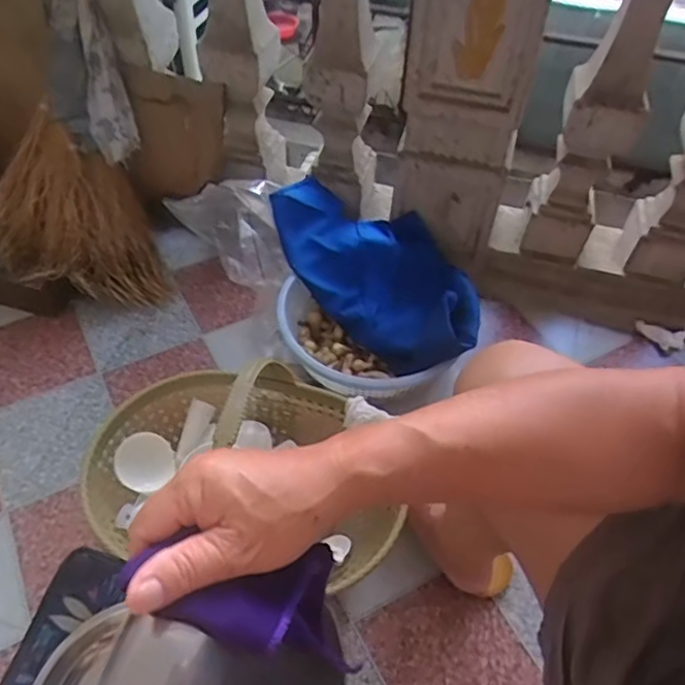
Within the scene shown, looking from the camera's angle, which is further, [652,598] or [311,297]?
[311,297]

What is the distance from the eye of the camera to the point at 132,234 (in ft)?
3.80

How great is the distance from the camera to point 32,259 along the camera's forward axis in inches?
43.02

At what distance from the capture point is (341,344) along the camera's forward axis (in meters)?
1.09

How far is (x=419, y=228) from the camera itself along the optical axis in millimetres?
1148

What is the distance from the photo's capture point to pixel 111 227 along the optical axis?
1.12m

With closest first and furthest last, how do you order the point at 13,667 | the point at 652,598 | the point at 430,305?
the point at 652,598 → the point at 13,667 → the point at 430,305

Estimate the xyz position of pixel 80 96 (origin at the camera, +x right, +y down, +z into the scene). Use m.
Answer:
(-0.451, -0.424, 1.055)

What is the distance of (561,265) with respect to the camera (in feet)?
3.67

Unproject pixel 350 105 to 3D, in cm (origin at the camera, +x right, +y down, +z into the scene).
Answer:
(1.3, -40.7, 105.3)

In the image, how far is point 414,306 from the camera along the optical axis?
1.00 metres

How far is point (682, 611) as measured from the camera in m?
0.42

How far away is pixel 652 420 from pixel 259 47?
101.5cm

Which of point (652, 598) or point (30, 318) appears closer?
point (652, 598)

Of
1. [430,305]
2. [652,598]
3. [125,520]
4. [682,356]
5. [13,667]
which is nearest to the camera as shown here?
[652,598]

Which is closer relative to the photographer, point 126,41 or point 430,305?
point 430,305

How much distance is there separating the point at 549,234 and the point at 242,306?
22.51 inches

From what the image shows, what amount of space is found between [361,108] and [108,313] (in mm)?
581

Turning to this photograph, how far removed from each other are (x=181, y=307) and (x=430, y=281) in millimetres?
483

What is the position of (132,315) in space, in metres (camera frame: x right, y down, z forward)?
(-0.388, -0.051, 1.131)

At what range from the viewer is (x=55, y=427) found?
0.99 meters

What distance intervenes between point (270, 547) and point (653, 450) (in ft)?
0.78

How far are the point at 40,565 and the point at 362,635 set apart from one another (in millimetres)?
454
